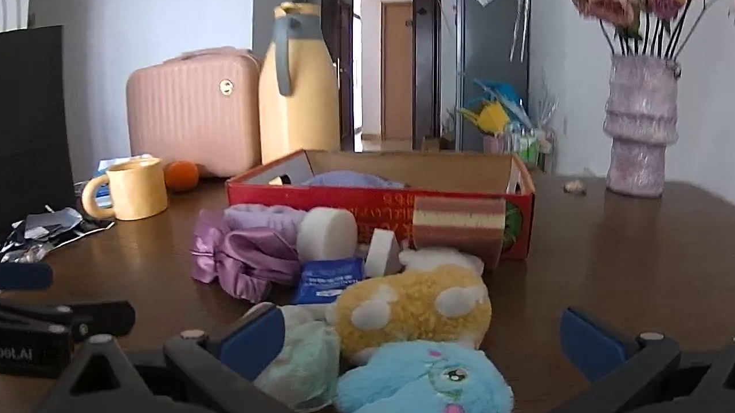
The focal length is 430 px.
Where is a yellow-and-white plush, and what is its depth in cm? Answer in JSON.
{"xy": [440, 300], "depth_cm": 24.9}
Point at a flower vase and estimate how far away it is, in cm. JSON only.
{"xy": [640, 122], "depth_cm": 63.3}
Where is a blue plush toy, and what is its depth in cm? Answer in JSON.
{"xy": [415, 382], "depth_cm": 19.9}
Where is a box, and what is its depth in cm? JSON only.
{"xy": [430, 174], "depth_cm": 63.7}
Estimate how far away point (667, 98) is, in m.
0.61
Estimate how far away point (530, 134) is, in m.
2.27
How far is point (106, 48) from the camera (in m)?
2.77
